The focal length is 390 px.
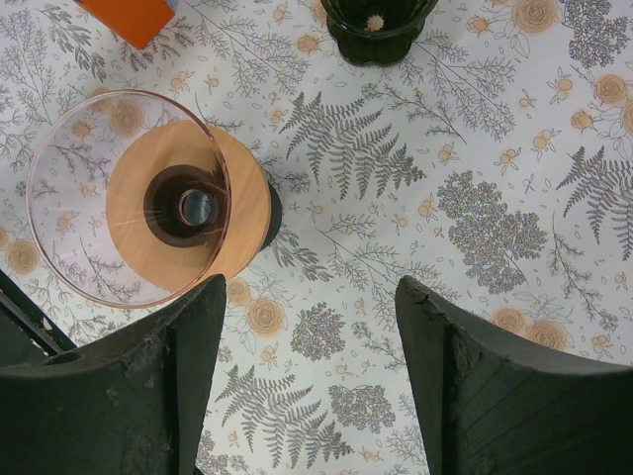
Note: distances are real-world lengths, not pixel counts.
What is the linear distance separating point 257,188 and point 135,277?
0.11m

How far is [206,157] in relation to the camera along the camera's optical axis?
269 mm

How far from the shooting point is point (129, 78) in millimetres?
424

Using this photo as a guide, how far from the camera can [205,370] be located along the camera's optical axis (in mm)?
122

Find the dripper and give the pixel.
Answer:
(163, 203)

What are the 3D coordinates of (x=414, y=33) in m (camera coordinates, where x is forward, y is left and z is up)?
(0.379, -0.099, 0.203)

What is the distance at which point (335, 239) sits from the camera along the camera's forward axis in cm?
40.7

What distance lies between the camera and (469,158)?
392 mm

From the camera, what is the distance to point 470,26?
0.39 meters

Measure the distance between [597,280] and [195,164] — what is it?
39.5 centimetres

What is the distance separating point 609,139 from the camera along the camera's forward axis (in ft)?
1.24

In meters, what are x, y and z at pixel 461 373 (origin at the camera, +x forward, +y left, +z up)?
(0.085, -0.032, -0.030)

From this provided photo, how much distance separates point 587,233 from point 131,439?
1.439 feet

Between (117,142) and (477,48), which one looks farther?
(477,48)

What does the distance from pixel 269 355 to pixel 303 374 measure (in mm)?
41

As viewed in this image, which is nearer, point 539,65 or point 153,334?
point 153,334

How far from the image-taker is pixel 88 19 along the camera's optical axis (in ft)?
1.40

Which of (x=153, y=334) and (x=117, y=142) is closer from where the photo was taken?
(x=153, y=334)
